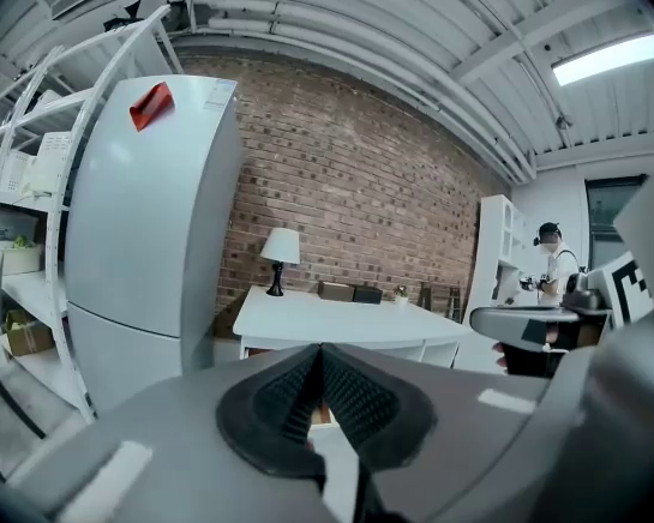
Q: farther from camera: the point at column 165, row 187 than the point at column 294, row 235?
A: No.
Q: Is the point at column 343, row 107 more than 60 centimeters from where the picture was taken?
A: Yes.
Q: What's the depth of the point at column 441, row 358 in this frame?
A: 95.3 centimeters.
Q: What distance separates the point at column 345, row 181 from the camera?
A: 120.2 centimeters.
Q: Let me know the depth of the point at column 285, row 133.
A: 104.0 centimeters.
